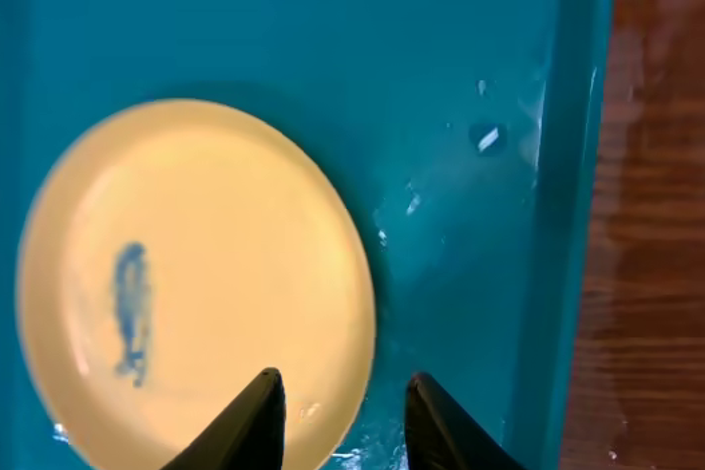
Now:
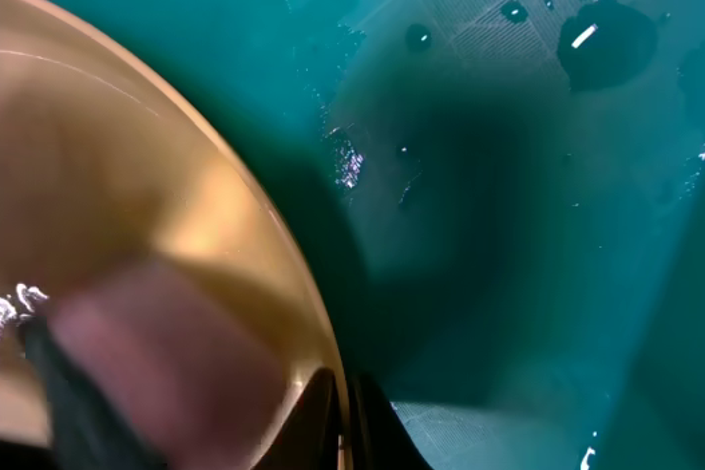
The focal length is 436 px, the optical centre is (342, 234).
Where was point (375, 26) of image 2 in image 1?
[386, 136]
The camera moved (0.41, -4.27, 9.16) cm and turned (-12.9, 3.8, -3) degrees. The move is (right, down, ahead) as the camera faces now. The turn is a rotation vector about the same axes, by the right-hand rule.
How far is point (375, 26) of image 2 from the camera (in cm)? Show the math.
Match in image 1: (386, 136)
Lens distortion: small
With the camera's turn undone = (386, 136) rotated by (12.9, -3.8, 3) degrees = (367, 28)
Disparity in x = 367 - 375 = -8 px, too small to triangulate
Depth ~ 7.9 cm
